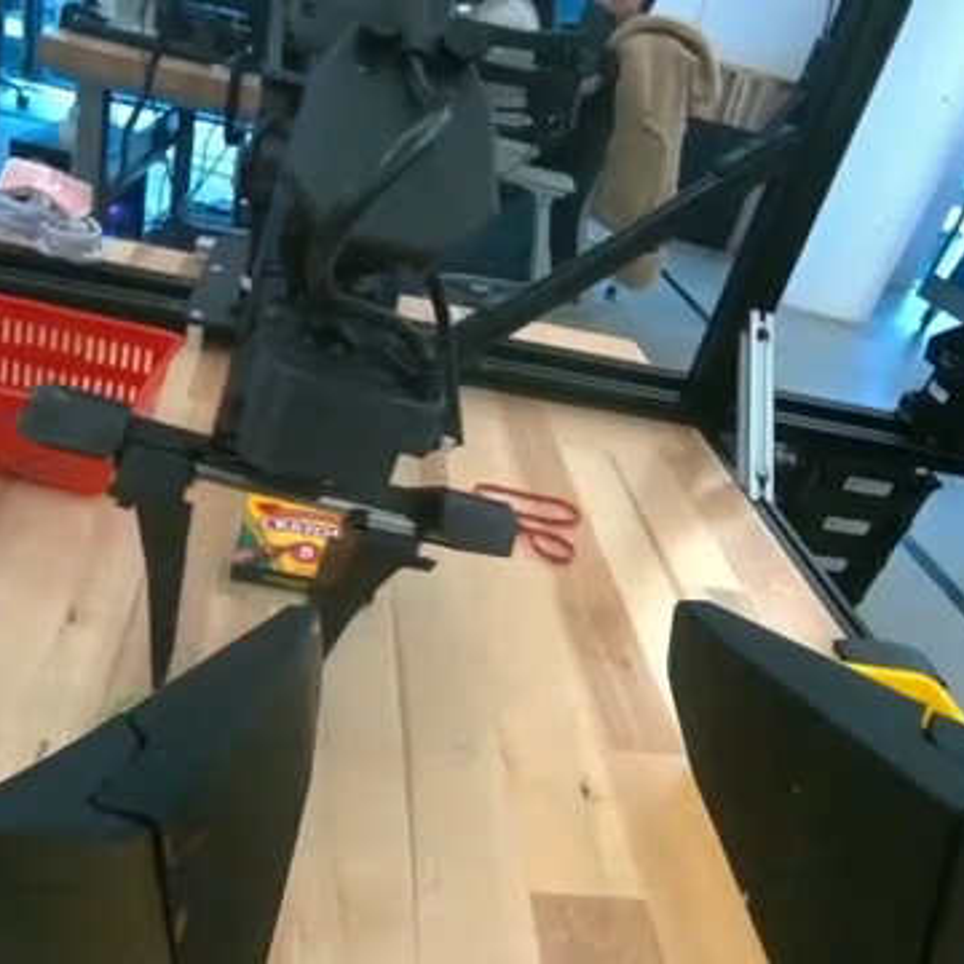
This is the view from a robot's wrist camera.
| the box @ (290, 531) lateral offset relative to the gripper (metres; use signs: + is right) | -0.084 |
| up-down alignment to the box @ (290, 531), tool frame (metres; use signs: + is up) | -0.120 |
